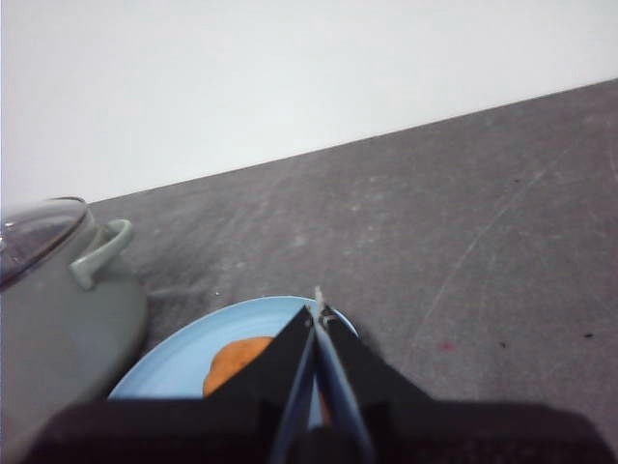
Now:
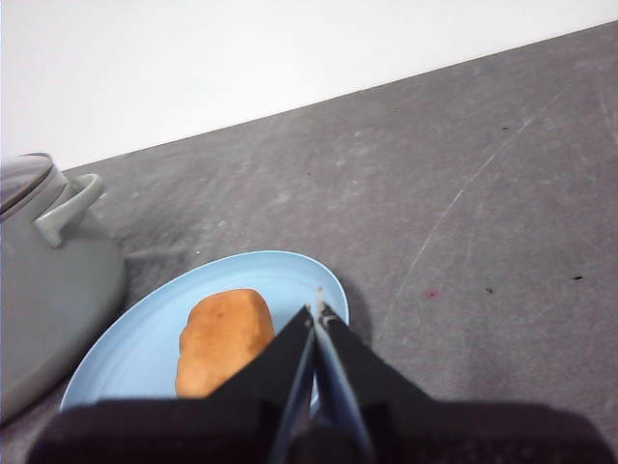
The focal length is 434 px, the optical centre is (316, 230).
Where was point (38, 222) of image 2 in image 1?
[73, 266]
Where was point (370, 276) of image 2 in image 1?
[385, 325]
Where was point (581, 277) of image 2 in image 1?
[592, 335]
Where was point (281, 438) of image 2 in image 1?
on the gripper
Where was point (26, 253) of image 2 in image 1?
[60, 295]
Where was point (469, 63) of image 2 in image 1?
[481, 113]
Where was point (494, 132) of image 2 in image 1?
[506, 184]
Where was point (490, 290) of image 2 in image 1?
[503, 344]
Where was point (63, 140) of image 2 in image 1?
[88, 176]
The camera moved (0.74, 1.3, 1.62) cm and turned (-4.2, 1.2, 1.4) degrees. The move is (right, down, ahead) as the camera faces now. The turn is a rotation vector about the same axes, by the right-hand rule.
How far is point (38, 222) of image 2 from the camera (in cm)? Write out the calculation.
Match in image 1: (73, 266)
Lens distortion: small
Without the rotation = (73, 266) rotated by (4.2, -1.2, -1.4) degrees = (62, 240)
Shift in x = 62 − 38 = 24 px
Pixels from centre = 62 − 316 = -254 px
Depth = (focal length × move right − pixels from centre × move ahead) ÷ shift = (434 × 0.74 − (-254) × 1.62) ÷ 24 = (321.16 − (-411.48)) ÷ 24 = 732.64 ÷ 24 = 30.5 cm
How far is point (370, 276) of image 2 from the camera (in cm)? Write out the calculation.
Match in image 1: (385, 325)
Lens distortion: small
Without the rotation = (385, 325) rotated by (4.2, -1.2, -1.4) degrees = (377, 290)
Shift in y = 290 − 276 = 14 px
Pixels from centre = 290 − 230 = 60 px
Depth = (focal length × move down − pixels from centre × move ahead) ÷ shift = (434 × 1.3 − 60 × 1.62) ÷ 14 = (564.2 − 97.2) ÷ 14 = 467 ÷ 14 = 33.4 cm
